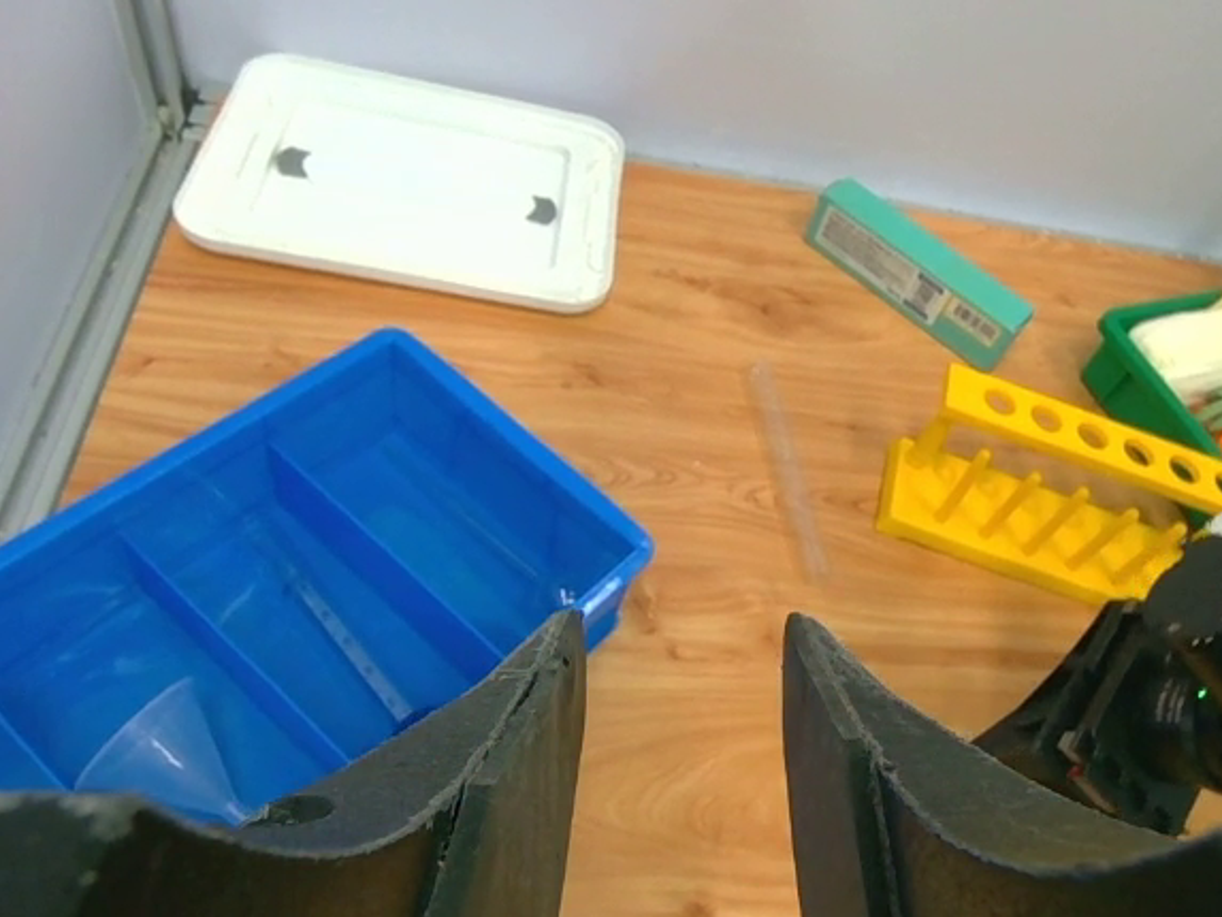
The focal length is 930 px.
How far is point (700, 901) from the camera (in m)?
0.46
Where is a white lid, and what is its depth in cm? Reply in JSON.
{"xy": [376, 175], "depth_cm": 68.2}
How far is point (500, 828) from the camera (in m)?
0.08
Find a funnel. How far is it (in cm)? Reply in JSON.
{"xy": [156, 762], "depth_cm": 39.1}
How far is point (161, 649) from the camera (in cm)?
45.7
